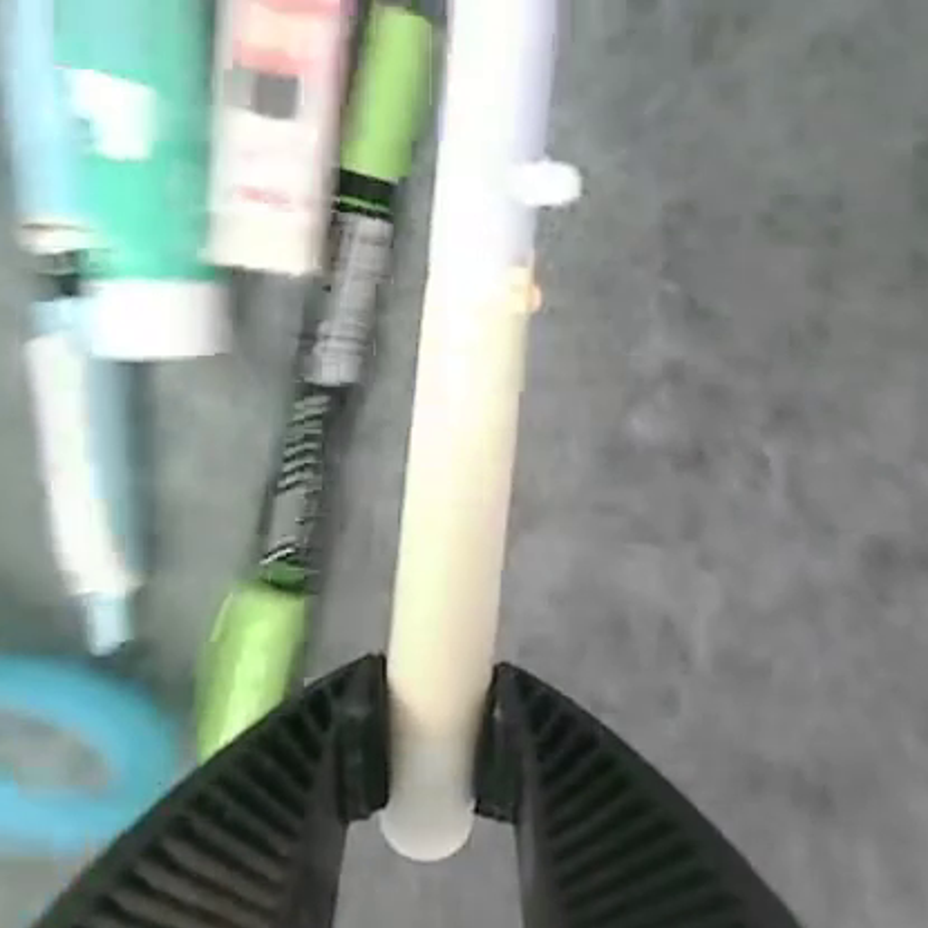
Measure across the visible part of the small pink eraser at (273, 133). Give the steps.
Actual size ≈ 1.9 cm
Endpoints: (214, 130), (336, 138)
Apparent size = √((336 − 214)² + (138 − 130)²) = 122 px
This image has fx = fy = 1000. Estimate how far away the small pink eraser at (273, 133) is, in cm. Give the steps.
Distance from the camera = focal length × actual size / apparent size = 1000 × 1.9 / 122 = 15.6 cm
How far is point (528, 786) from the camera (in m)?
0.111
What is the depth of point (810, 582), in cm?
19.4
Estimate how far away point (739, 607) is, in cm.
19.5
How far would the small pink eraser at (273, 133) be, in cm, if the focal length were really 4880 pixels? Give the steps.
Distance from the camera = focal length × actual size / apparent size = 4880 × 1.9 / 122 = 76.0 cm
